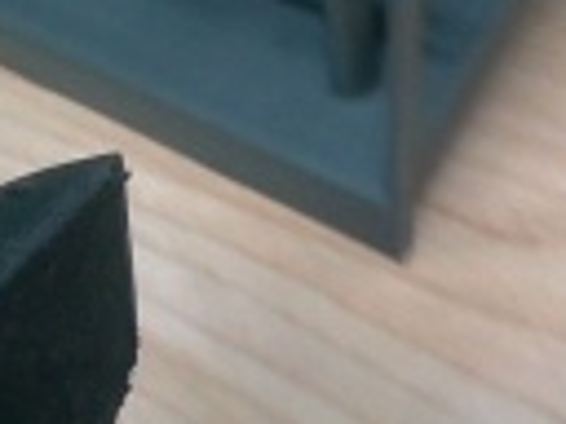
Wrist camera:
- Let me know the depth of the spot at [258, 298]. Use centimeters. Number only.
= 16.1
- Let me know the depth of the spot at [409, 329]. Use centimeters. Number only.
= 15.3
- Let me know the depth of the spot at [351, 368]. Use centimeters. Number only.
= 15.0
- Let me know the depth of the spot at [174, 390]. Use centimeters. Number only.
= 15.2
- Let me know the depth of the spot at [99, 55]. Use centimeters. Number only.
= 18.1
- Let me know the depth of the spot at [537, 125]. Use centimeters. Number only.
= 17.7
